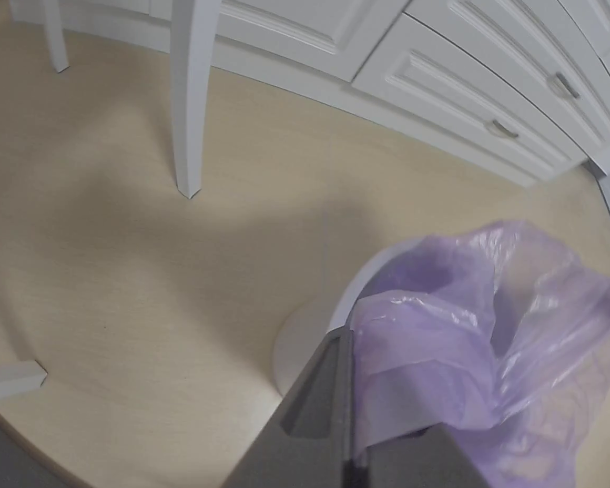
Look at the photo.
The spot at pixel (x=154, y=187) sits 0.384 m from the camera.
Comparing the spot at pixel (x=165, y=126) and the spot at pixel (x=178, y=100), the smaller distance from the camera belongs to the spot at pixel (x=178, y=100).
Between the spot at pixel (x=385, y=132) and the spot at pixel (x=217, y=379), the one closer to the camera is the spot at pixel (x=217, y=379).
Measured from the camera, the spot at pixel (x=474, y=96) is 0.445 m away.
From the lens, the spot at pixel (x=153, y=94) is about 0.417 m away.
